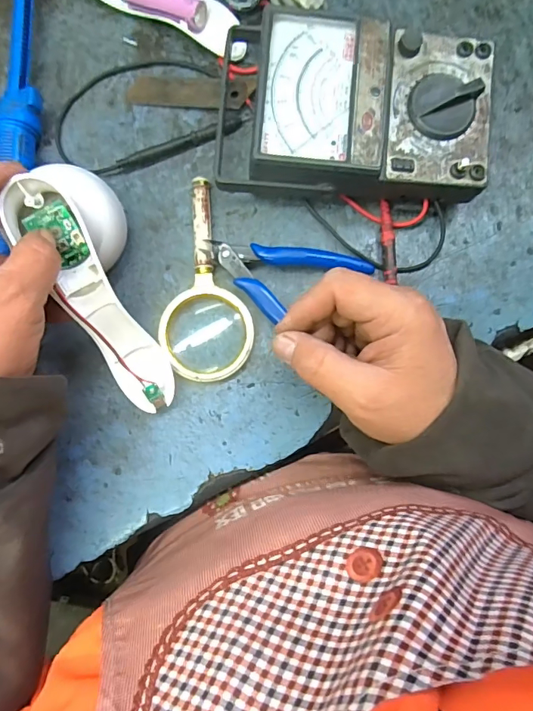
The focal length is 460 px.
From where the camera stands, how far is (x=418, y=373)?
0.251 metres

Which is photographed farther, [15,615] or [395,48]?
[395,48]

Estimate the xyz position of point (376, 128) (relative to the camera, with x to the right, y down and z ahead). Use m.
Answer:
(0.072, -0.149, 0.312)

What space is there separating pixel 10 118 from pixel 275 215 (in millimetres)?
204

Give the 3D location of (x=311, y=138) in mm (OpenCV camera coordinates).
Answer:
(30, -147, 318)

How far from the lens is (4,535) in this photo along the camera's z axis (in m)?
0.234

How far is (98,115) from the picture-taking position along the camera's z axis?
369mm

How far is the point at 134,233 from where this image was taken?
35.6 centimetres

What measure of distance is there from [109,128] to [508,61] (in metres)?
0.317

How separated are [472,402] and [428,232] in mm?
159

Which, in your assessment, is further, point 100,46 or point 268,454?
point 100,46

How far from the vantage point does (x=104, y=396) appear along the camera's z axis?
339 millimetres

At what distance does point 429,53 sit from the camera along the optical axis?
330 millimetres

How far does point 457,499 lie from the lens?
0.261 m

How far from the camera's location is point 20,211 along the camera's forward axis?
289 mm

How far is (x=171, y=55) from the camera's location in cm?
37.3

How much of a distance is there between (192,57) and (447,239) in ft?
0.806

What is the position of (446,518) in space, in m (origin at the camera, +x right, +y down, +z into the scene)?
(0.091, 0.082, 0.231)

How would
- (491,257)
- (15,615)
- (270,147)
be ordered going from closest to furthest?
(15,615), (270,147), (491,257)

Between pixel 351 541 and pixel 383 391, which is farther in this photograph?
pixel 383 391

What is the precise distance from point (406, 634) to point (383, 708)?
0.088ft

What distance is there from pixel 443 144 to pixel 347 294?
6.05 inches

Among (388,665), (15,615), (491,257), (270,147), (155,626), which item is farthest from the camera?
(491,257)
